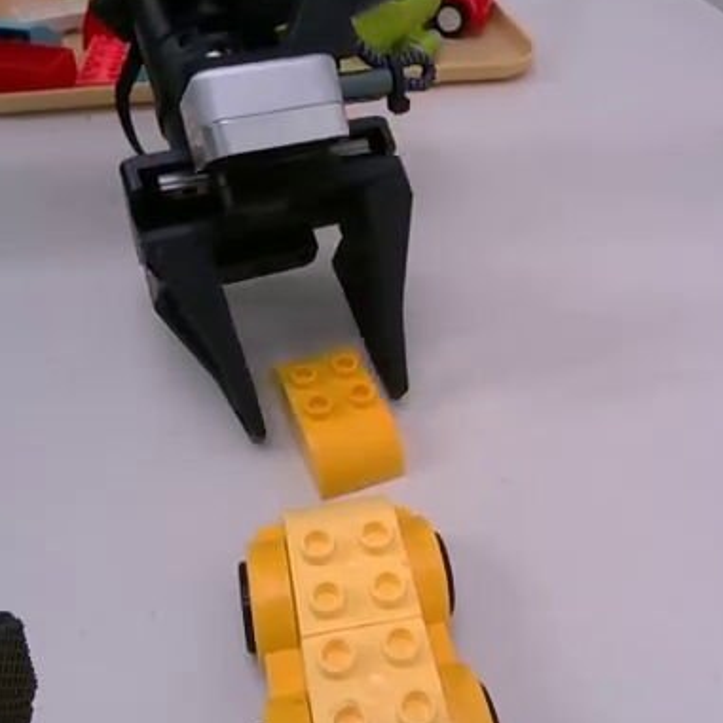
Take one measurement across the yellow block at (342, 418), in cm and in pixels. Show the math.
Actual size ≈ 3.4 cm
Edges: (298, 434), (386, 404)
Size in pixels = √((386 − 298)² + (434 − 404)²) = 93 px
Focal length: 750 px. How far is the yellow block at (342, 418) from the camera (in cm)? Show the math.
Depth = focal length × actual size ÷ size in pixels = 750 × 3.4 ÷ 93 = 27.4 cm
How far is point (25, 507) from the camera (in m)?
0.255
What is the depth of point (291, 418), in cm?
27.8
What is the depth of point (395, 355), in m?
0.283
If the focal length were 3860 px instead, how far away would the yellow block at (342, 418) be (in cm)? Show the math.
Depth = focal length × actual size ÷ size in pixels = 3860 × 3.4 ÷ 93 = 141.1 cm
